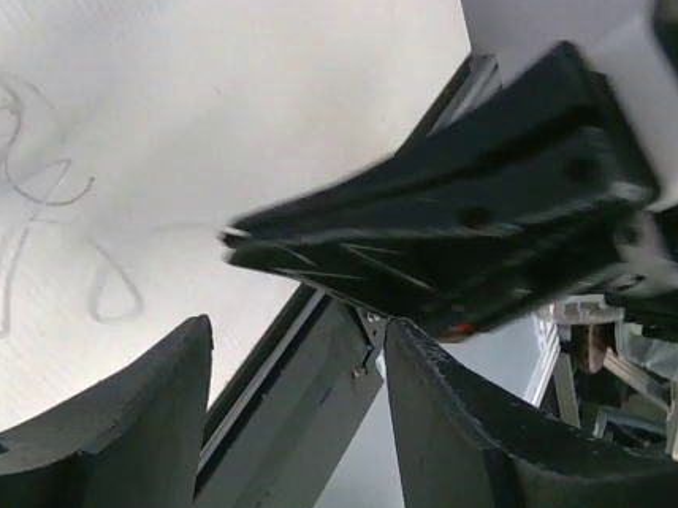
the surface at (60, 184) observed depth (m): 0.318
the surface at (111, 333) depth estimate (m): 0.351
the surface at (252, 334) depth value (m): 0.455
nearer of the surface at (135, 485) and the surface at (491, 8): surface at (135, 485)
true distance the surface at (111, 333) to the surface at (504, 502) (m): 0.326
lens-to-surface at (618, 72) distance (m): 0.203
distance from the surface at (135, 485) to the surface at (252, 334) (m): 0.376
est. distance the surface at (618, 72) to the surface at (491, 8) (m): 0.579
